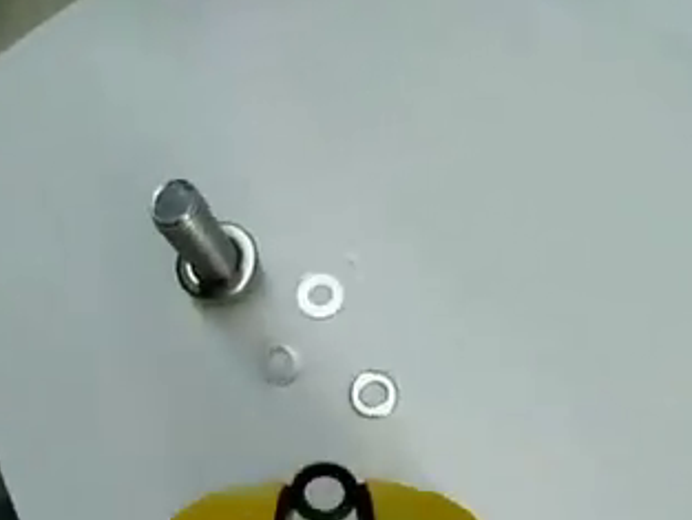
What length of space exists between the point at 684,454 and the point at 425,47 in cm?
26.3

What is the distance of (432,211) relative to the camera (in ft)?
0.712

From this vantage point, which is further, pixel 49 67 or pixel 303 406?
pixel 49 67

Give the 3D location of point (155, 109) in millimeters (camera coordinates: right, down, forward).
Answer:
(-114, -92, 258)

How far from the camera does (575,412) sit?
0.576ft

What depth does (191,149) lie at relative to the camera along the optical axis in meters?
0.242

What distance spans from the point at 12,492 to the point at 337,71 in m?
0.292

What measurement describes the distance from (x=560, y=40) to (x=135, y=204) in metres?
0.282

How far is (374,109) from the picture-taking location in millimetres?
244

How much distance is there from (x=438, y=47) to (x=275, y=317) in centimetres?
18.8

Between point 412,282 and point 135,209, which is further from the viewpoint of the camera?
point 135,209

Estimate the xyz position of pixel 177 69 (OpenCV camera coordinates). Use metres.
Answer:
(-0.106, -0.124, 0.271)

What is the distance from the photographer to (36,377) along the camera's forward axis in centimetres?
19.4

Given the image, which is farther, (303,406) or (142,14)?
(142,14)

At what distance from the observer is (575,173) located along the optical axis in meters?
0.222

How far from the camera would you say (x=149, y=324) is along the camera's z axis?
20.3cm

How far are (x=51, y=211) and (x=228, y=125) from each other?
4.60 inches

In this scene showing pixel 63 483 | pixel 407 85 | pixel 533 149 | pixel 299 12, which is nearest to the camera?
pixel 63 483

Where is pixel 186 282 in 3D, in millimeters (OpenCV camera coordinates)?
(-67, 9, 191)

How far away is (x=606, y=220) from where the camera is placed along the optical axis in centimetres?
21.0

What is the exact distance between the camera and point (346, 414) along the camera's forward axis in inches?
7.19

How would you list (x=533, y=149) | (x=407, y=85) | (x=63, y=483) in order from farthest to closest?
(x=407, y=85) > (x=533, y=149) > (x=63, y=483)

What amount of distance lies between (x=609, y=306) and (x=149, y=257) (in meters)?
0.221
